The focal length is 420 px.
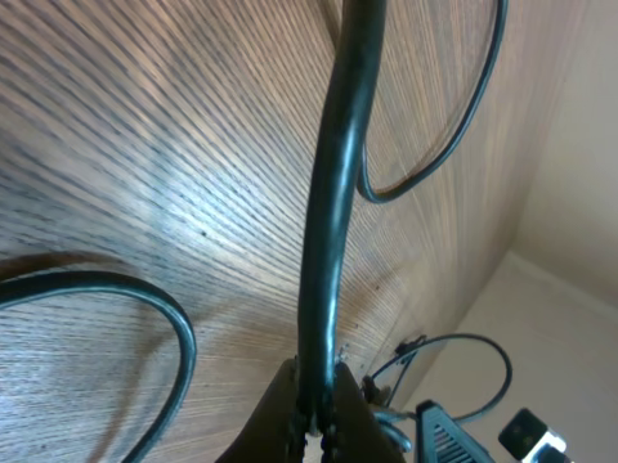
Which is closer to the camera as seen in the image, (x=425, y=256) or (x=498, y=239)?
(x=425, y=256)

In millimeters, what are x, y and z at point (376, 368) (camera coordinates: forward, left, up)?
(494, -81, -163)

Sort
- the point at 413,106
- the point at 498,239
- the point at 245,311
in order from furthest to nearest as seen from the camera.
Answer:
the point at 498,239
the point at 413,106
the point at 245,311

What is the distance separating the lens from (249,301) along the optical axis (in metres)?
0.19

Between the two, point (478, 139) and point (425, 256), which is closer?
point (478, 139)

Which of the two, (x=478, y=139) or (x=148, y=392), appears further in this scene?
(x=478, y=139)

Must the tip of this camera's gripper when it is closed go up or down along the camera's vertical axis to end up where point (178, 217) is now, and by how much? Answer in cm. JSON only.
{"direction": "up", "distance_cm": 3.8}

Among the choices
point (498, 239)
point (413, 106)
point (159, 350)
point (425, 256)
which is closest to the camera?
point (159, 350)

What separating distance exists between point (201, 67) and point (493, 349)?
1.08 m

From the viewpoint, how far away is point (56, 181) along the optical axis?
0.09 m

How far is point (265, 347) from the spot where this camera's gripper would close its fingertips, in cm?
13.5

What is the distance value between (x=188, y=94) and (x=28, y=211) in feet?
0.15

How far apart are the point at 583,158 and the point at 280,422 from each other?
2.260 ft

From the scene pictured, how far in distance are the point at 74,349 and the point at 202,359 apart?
6.6 cm

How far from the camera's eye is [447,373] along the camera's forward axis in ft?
3.37

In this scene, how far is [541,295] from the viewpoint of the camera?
1028mm

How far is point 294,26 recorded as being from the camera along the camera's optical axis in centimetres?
12.5

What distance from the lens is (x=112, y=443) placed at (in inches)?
6.34

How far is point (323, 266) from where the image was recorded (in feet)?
0.21

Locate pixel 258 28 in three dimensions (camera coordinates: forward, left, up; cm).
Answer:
(11.5, 1.4, 5.6)

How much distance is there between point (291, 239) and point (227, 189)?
0.182ft

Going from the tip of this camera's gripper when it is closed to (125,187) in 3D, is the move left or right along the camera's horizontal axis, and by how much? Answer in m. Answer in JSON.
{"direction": "left", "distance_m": 0.048}

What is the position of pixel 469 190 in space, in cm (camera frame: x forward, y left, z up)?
(39.7, -15.4, 3.9)

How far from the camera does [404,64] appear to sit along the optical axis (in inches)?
7.29

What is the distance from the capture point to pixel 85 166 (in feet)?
0.32

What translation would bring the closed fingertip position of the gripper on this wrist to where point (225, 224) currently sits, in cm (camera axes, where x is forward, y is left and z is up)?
(5.2, 3.0, 3.6)

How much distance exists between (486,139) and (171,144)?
311 millimetres
